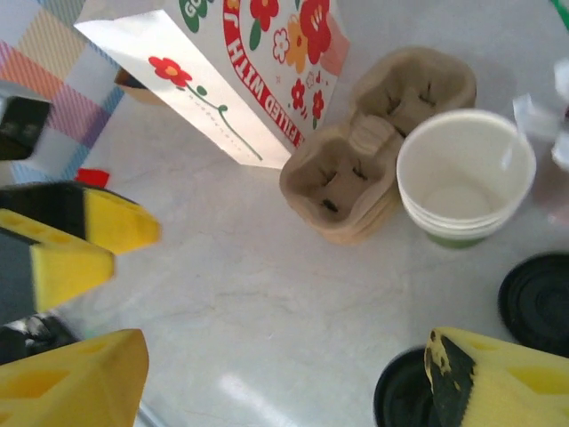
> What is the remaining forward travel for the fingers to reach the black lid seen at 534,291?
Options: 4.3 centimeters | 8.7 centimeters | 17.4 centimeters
17.4 centimeters
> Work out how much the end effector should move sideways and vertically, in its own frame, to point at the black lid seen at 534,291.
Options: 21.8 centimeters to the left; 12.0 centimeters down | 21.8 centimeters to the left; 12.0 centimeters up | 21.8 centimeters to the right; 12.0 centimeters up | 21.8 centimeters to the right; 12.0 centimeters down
21.8 centimeters to the right; 12.0 centimeters down
